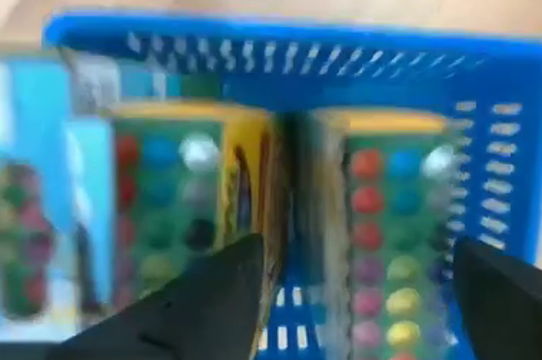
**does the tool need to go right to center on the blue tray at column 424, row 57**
yep

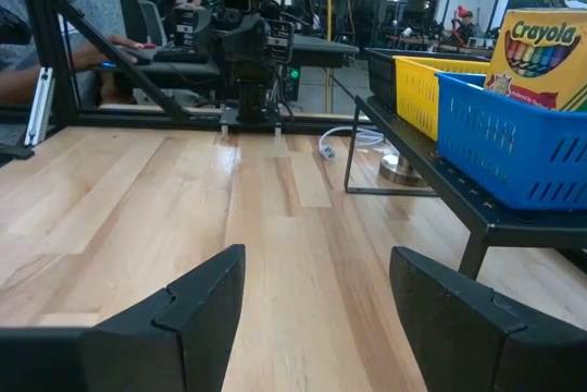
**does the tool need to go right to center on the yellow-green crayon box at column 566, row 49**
yep

